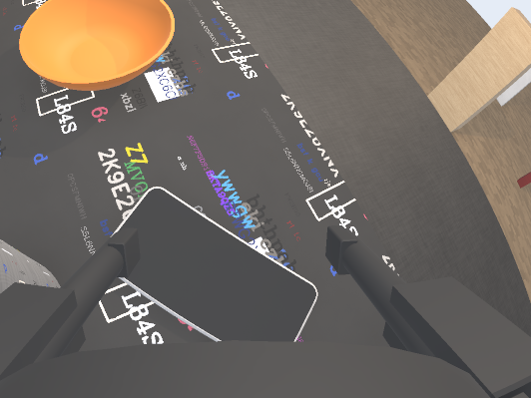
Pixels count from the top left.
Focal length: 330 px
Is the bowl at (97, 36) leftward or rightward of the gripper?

left

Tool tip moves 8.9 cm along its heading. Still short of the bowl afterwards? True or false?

True

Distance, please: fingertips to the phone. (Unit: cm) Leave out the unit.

6.8

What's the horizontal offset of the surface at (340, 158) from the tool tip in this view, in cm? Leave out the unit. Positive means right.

+10.0

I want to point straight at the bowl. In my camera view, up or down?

up

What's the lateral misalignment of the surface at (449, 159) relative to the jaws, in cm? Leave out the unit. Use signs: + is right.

+25.8

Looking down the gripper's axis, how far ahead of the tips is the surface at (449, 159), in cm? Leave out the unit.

18.2

